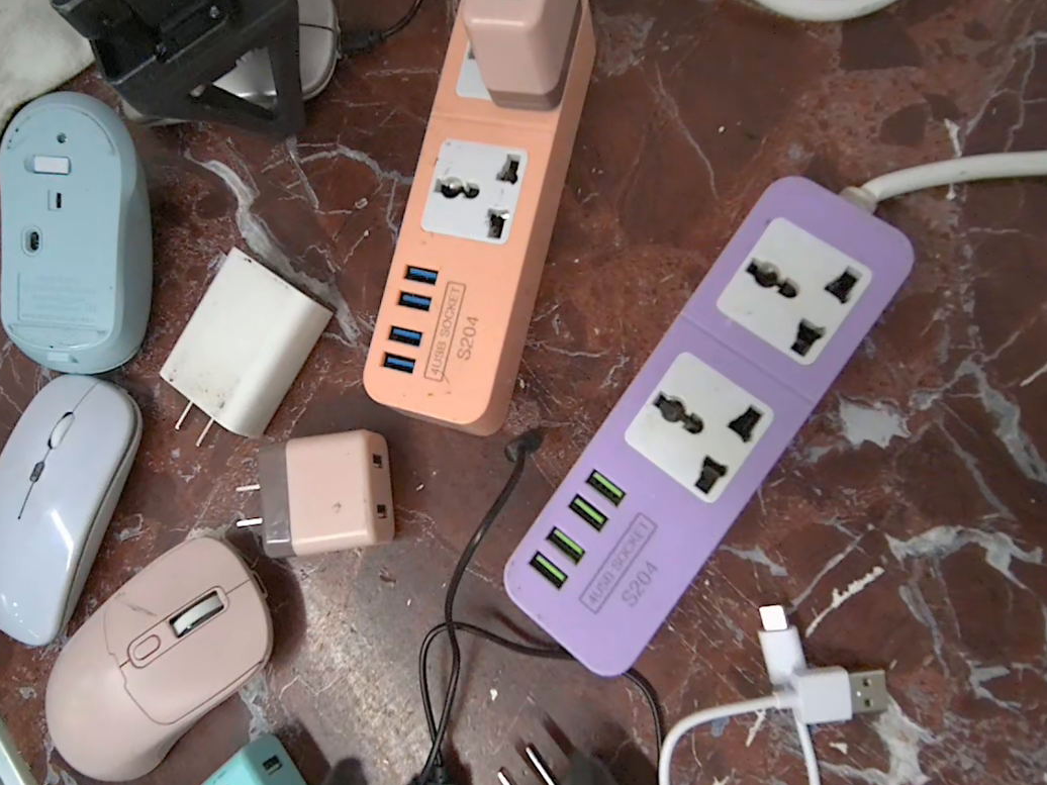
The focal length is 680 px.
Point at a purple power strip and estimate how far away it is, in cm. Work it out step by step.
Position in the image: (804, 279)
Opposite edges: (553, 637), (854, 207)
Apparent size = √((854 - 553)² + (637 - 207)²) = 525 px
Real size ≈ 15.8 cm
Depth = focal length · real size / apparent size = 680 · 15.8 / 525 = 20.5 cm
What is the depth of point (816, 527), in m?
0.232
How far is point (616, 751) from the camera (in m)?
0.239
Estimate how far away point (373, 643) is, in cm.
26.7
